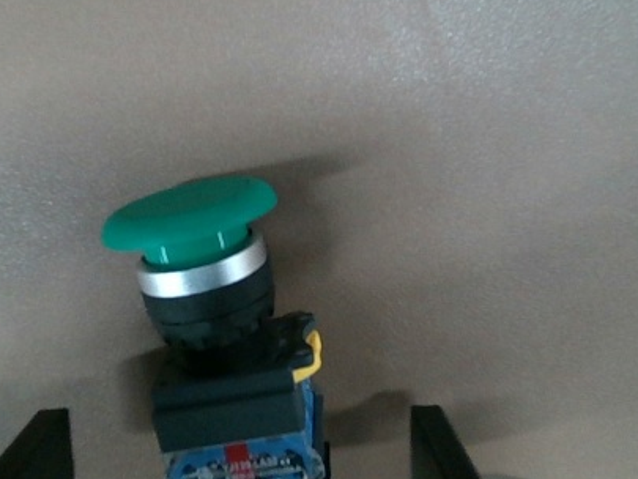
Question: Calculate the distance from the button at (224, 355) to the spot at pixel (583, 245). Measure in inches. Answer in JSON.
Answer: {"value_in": 3.5}

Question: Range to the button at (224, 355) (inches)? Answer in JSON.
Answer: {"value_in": 5.3}

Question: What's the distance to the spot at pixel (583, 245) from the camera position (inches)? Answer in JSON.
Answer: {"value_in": 5.9}

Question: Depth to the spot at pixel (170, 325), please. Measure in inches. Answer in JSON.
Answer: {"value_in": 5.1}

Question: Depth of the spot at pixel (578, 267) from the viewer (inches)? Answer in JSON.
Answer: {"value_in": 6.0}

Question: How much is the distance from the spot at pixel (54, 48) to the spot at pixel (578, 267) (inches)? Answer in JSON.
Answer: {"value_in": 5.4}

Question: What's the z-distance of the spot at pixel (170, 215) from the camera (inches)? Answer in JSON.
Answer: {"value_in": 5.0}

